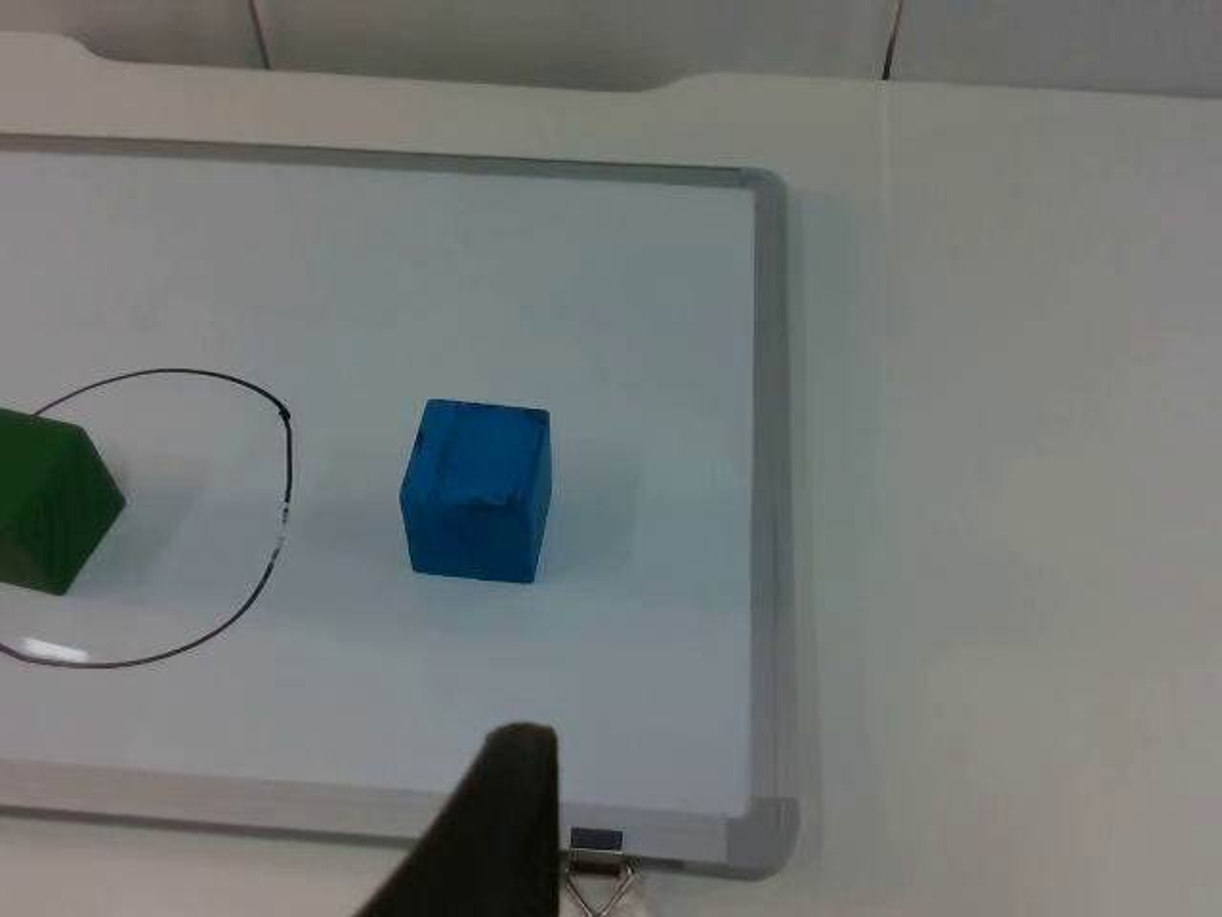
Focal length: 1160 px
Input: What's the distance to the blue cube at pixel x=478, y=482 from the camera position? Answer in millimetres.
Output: 429
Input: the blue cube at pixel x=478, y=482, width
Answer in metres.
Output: 0.057
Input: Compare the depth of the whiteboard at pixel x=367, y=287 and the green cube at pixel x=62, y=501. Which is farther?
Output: whiteboard
